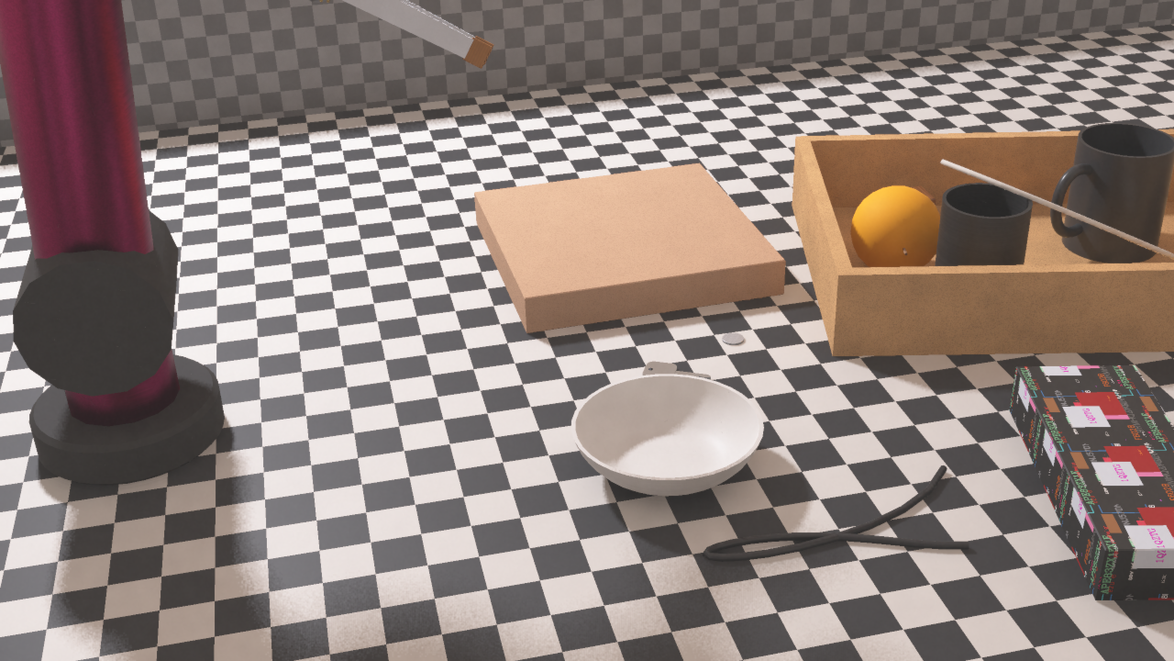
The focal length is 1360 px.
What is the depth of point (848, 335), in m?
1.114
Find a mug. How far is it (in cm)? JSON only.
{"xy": [1115, 191], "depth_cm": 121.5}
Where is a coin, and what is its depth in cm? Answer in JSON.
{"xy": [733, 339], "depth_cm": 114.9}
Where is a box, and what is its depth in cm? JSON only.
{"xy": [1104, 472], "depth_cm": 90.5}
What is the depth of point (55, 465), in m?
0.994
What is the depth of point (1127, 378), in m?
1.005
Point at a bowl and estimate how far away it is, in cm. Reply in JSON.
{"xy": [667, 432], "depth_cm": 102.5}
